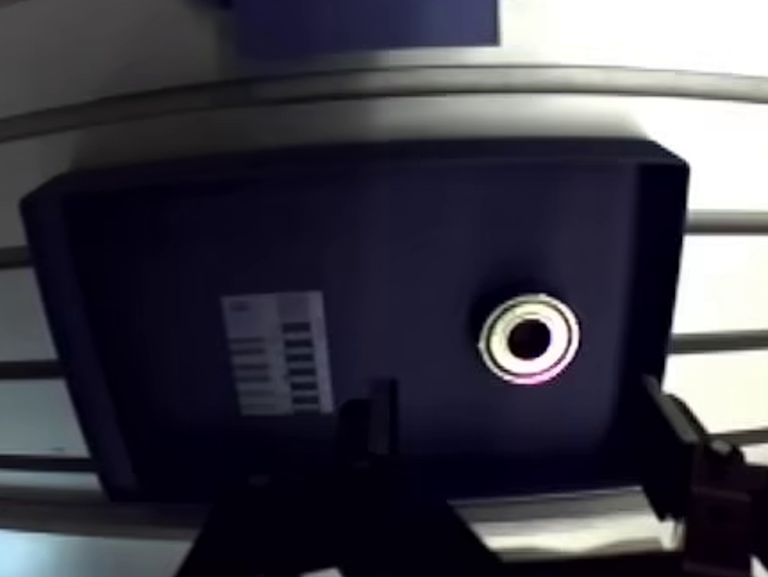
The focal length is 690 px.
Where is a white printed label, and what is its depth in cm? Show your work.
Position in the image: (277, 351)
Opposite edges: (232, 359), (327, 349)
Span in pixels = sqrt((327 - 232)**2 + (359 - 349)**2) = 96 px
Physical span ~ 3.6 cm
Depth = focal length * physical span / span in pixels = 690 * 3.6 / 96 = 25.9 cm
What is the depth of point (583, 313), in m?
0.24
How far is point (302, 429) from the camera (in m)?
0.26
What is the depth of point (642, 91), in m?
0.21
